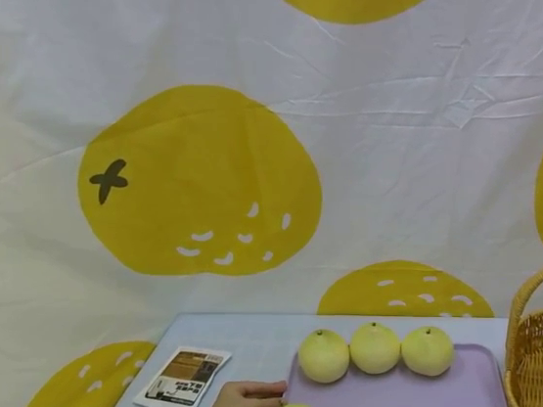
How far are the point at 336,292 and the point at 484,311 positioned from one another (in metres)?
0.250

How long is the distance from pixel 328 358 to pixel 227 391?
0.140 metres

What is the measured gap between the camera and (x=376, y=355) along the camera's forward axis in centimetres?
61.1

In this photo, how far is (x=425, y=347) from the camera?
57.3 cm

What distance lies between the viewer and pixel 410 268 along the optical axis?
2.243ft

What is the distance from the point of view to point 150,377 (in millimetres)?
711

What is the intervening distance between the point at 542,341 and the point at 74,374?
649 millimetres

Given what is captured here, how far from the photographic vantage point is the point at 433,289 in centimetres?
68.0

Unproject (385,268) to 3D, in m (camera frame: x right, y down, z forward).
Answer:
(0.180, 0.115, 0.698)

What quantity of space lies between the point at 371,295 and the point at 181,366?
32.3 cm

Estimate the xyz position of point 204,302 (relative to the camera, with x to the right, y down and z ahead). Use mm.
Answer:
(-116, 196, 825)

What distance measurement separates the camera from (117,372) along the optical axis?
69.8 cm

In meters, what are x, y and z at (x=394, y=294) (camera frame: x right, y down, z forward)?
(0.201, 0.167, 0.715)

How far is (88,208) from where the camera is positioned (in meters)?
0.630

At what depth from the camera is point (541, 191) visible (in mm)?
554

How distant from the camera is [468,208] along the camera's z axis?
602mm
